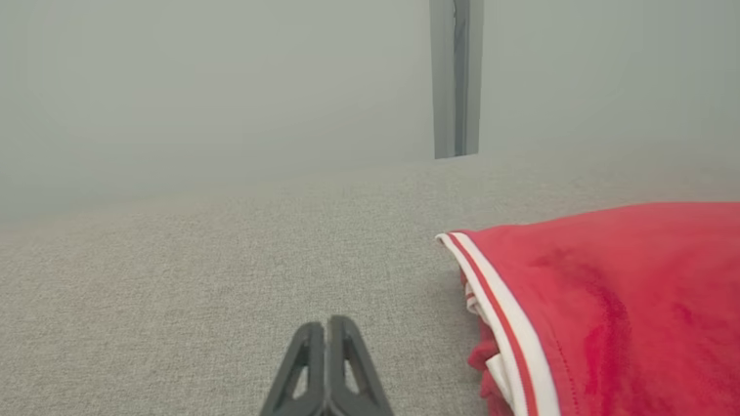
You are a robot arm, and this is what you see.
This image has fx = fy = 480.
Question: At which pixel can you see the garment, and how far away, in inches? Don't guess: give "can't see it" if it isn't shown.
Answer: (701, 389), 6.5 inches

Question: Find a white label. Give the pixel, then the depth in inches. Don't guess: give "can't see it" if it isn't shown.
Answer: can't see it

